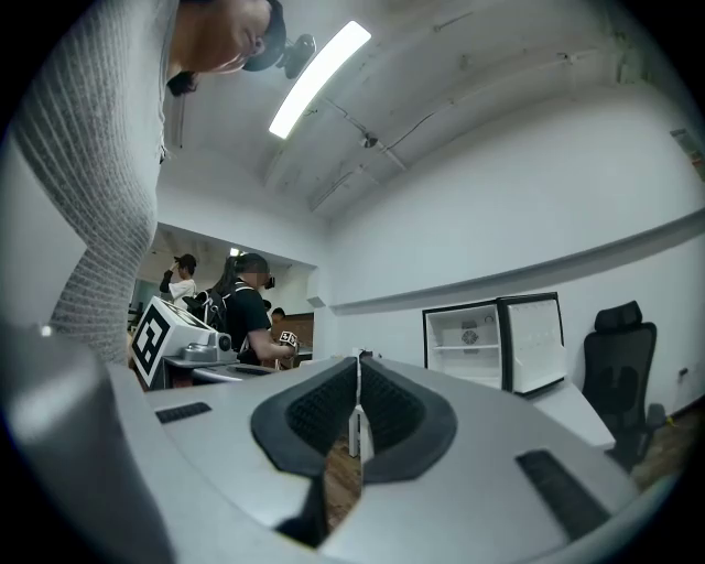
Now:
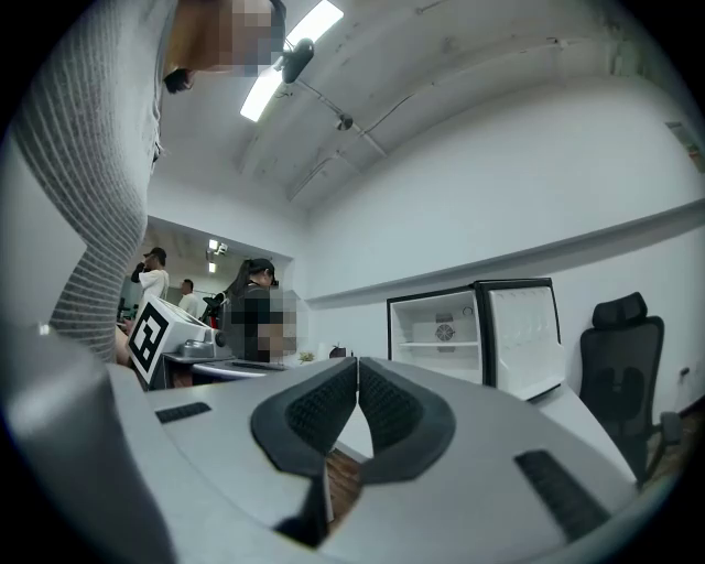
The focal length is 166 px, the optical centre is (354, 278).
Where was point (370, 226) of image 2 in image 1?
[394, 238]
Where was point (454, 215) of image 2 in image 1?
[474, 231]
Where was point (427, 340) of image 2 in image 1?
[455, 344]
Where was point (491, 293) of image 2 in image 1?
[509, 307]
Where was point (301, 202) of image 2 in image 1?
[322, 212]
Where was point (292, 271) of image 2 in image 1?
[316, 279]
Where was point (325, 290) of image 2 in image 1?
[350, 297]
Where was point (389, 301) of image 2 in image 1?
[424, 312]
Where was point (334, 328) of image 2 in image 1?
[359, 333]
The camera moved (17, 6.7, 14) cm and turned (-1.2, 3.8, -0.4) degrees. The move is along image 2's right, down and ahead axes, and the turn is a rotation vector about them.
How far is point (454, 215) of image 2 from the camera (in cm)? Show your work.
Match in image 1: (474, 231)
Lens distortion: too large to triangulate
Depth ~ 114.7 cm
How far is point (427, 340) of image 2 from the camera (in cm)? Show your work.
Match in image 1: (455, 344)
Lens distortion: too large to triangulate
Depth ~ 81.0 cm
